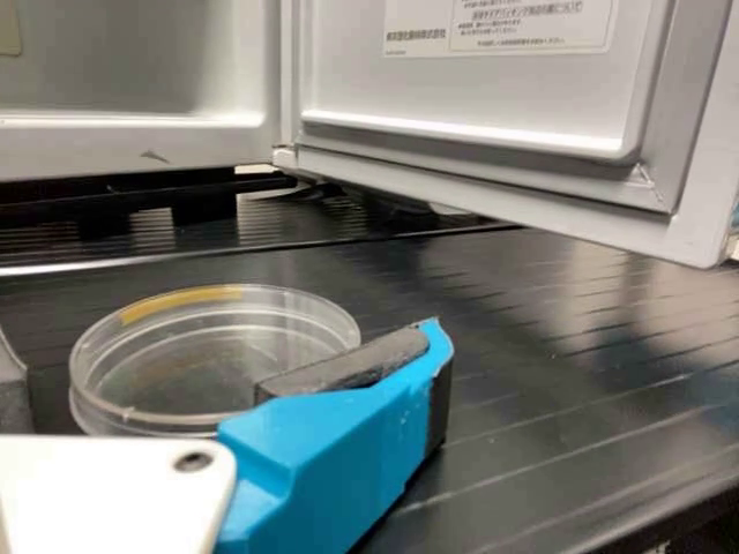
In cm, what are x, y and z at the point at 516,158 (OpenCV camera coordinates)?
(8.0, -6.0, 27.4)

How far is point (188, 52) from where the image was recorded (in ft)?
1.729

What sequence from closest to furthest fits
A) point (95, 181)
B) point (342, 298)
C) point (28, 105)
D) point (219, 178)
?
point (342, 298) < point (95, 181) < point (219, 178) < point (28, 105)

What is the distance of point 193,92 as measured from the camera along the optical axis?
53.6cm

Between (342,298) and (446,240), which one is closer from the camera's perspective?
(342,298)

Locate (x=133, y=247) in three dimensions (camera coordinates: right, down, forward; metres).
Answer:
(-0.151, -0.016, 0.339)

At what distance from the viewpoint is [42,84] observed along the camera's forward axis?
0.590 metres

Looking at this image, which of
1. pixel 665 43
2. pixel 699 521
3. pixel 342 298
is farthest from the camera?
pixel 342 298

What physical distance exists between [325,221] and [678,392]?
291mm

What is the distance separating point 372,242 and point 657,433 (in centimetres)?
23.0

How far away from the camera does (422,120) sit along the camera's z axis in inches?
13.01

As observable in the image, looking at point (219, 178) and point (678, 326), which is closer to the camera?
point (678, 326)

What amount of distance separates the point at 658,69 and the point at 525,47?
6.8 cm

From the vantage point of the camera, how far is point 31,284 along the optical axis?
27.3cm

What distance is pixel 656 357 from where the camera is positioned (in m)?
0.223

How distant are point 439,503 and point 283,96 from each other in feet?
1.310

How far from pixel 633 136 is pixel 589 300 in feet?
0.303

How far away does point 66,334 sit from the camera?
0.222 m

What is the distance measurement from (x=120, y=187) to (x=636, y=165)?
1.086 ft

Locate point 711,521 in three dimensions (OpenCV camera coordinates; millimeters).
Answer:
(101, 72, 151)

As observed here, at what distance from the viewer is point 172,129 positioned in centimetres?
40.1

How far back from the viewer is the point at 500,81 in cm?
27.8

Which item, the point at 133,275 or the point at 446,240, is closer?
the point at 133,275
